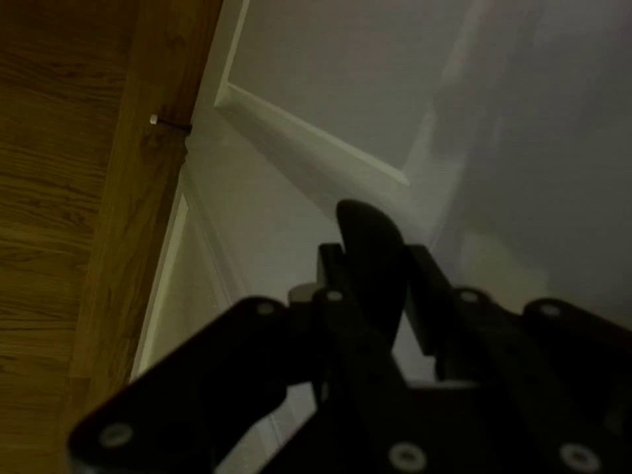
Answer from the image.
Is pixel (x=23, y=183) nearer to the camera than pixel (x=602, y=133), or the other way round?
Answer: Pixel (x=602, y=133).
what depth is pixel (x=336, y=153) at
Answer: 0.381 m.
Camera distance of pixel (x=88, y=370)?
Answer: 1.143 m.
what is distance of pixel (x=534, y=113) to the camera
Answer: 0.212 m.
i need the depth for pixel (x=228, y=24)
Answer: 0.860 m.
